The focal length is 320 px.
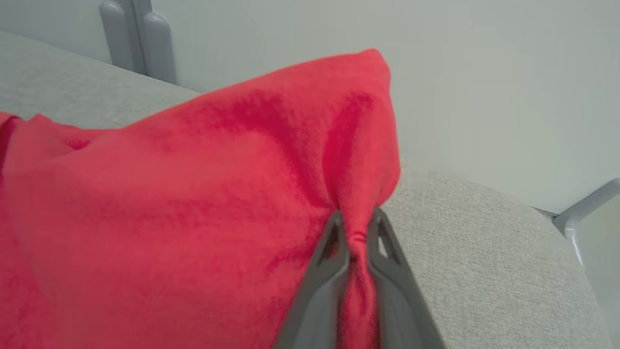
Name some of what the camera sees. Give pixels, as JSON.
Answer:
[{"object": "garment", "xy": [147, 239]}]

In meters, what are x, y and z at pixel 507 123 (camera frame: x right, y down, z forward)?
(0.365, -0.096, 0.551)

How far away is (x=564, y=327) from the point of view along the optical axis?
0.21m

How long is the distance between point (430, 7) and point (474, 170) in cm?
35.9

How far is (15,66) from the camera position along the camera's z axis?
237 mm

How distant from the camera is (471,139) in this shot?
1.941 ft

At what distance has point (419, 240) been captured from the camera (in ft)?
0.73

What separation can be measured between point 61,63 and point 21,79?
1.26 inches

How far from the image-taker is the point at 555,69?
463mm

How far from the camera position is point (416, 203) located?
0.25 metres

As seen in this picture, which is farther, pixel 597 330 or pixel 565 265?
pixel 565 265

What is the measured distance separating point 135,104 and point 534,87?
564mm

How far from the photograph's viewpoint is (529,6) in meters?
0.41

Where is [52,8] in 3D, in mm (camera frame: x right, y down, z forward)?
(-411, -266, 550)

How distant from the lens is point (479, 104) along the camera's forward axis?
534 millimetres

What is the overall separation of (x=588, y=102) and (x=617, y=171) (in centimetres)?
22.2

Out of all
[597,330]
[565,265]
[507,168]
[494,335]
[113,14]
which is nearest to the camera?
[494,335]

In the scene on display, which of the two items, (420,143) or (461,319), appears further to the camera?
(420,143)
